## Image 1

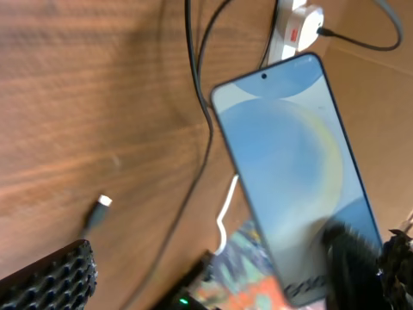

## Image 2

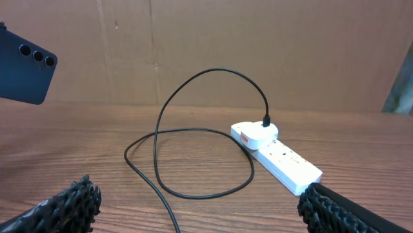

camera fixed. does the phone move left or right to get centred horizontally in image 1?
Left.

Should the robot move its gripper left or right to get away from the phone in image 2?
Right.

